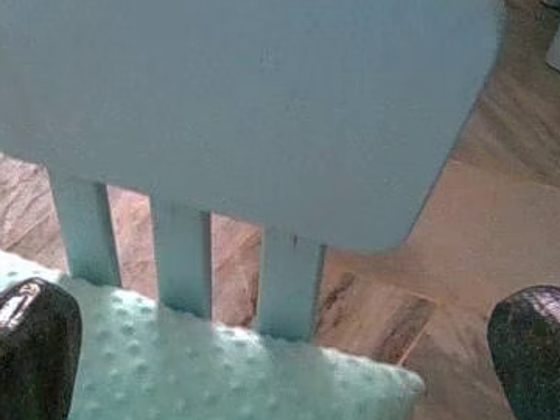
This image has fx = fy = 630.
### closest to cam between point [476, 308] and point [175, 35]? Reply in plain English.
For point [476, 308] versus point [175, 35], closer to the camera is point [175, 35].

### What's the distance from my viewpoint to point [339, 369]? Reply in plain English.
The depth of point [339, 369] is 0.457 meters.

### Give me the range from the camera to point [280, 408]. Reply in plain English.
Seen from the camera, point [280, 408] lies at a depth of 0.425 meters.

### Now find how far point [280, 408] is from point [321, 156]. Reply in plain English.
The distance of point [321, 156] from point [280, 408] is about 0.177 meters.

### Tell me how far into the scene point [321, 156] sits, measured from the camera. Reply in plain English.
Relative to the camera, point [321, 156] sits at a depth of 0.368 meters.

### How long would a straight line from point [476, 308] to point [175, 35] be? Reply in plain English.
The direct distance between point [476, 308] and point [175, 35] works out to 0.722 meters.

